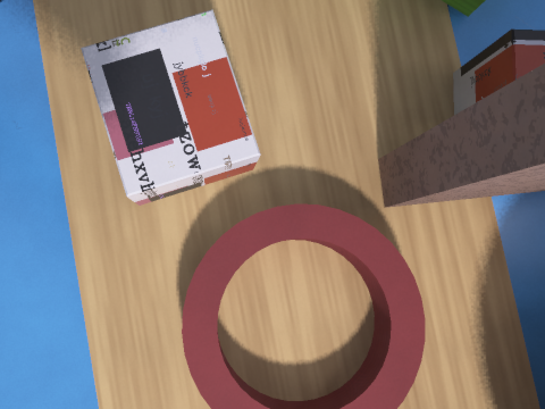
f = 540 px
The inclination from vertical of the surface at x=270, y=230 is 90°.
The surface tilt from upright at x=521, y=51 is 90°.
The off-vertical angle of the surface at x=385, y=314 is 2°.
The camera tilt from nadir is 9°.
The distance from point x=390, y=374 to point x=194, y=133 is 13.3 centimetres.
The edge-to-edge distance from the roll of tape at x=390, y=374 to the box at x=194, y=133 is 2.2 centimetres.
